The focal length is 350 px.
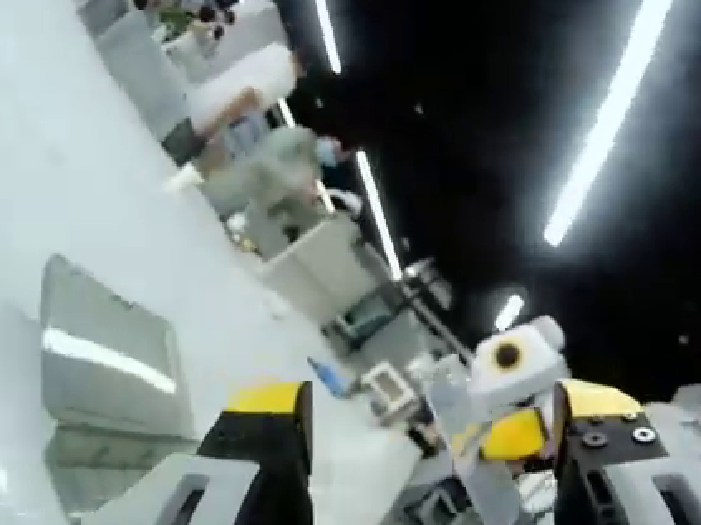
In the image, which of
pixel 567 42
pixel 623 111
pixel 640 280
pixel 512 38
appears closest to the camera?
pixel 623 111

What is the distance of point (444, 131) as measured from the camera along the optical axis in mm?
3457

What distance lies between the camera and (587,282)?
3.002 m

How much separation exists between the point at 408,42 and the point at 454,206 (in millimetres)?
2042

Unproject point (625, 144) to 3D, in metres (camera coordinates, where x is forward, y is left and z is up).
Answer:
(1.817, -1.894, 0.820)

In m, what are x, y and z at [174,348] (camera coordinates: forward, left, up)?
(0.322, 0.183, -0.088)

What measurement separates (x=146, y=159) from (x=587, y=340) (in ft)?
14.817

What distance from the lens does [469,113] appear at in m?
3.011

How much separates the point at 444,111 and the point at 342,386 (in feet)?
9.961

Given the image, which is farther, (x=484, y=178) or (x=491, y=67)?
(x=484, y=178)

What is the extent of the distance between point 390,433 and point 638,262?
2.570 meters

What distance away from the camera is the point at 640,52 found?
1027 millimetres

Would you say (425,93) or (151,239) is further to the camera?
(425,93)

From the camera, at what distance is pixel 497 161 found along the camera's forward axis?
3.101 metres

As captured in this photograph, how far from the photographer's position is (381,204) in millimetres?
5397

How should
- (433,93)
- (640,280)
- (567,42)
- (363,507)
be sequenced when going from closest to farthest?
(363,507), (567,42), (640,280), (433,93)

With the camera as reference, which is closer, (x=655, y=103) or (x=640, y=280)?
(x=655, y=103)

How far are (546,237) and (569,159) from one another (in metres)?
0.747

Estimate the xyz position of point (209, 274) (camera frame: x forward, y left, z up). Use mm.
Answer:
(826, 351, -33)

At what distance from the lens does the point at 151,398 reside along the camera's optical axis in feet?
0.838

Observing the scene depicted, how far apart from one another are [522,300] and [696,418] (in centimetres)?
411.0

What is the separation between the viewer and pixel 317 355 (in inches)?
53.12

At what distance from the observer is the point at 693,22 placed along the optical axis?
2.785 feet
